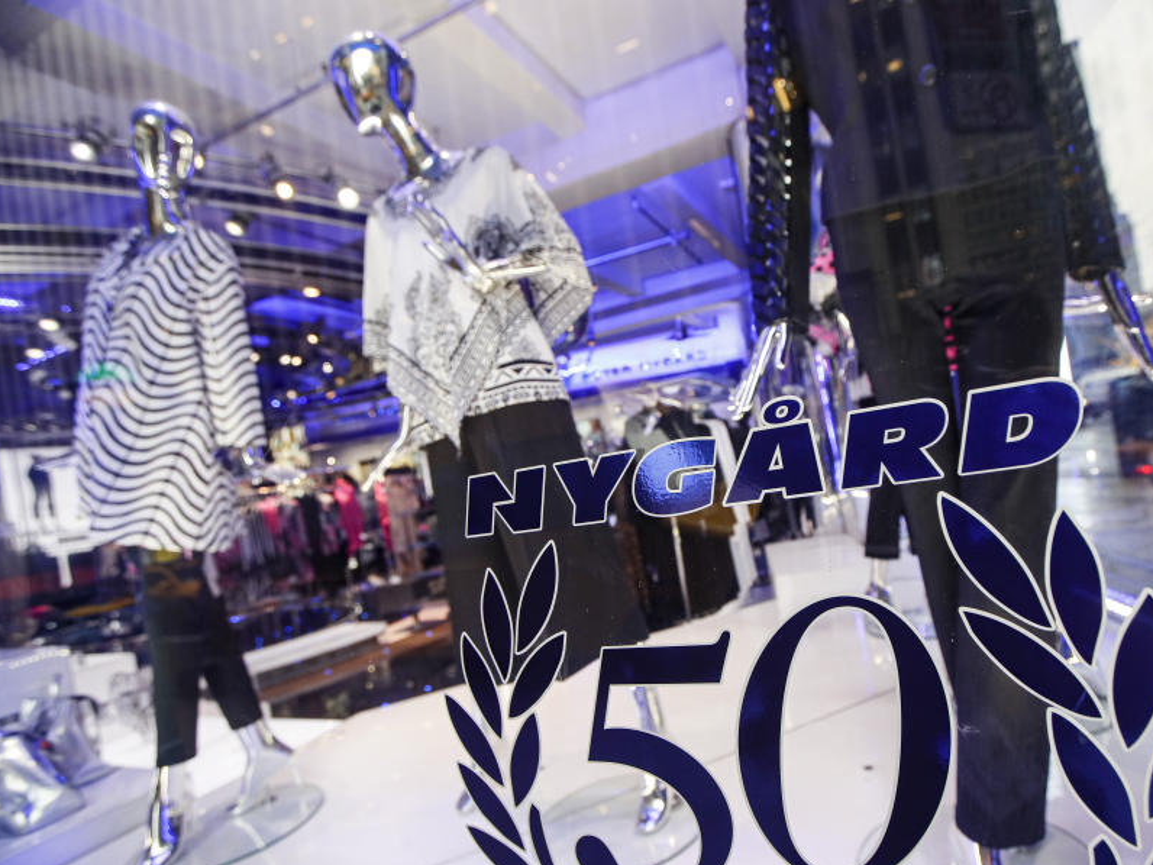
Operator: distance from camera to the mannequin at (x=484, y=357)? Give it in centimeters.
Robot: The depth is 161.7 centimeters.
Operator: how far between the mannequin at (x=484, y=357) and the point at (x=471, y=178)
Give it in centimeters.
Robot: Roughly 38.5 centimeters in a straight line.
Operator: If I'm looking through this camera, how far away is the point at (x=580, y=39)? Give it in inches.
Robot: Somewhere near 68.9 inches.
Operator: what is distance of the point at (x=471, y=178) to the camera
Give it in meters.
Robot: Looks like 1.643 meters.
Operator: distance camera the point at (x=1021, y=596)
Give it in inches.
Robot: 45.8 inches, roughly.
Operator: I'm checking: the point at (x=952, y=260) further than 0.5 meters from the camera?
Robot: Yes.
